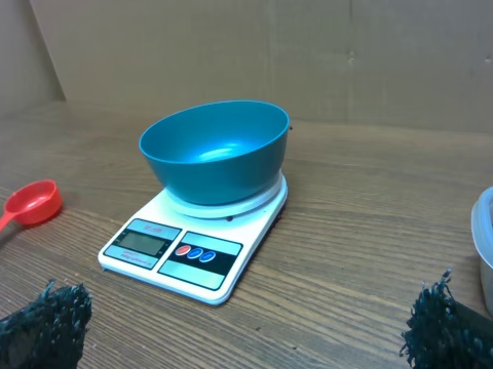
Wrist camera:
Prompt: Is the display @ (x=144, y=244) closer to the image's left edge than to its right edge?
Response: yes

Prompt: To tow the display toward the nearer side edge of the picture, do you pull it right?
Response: no

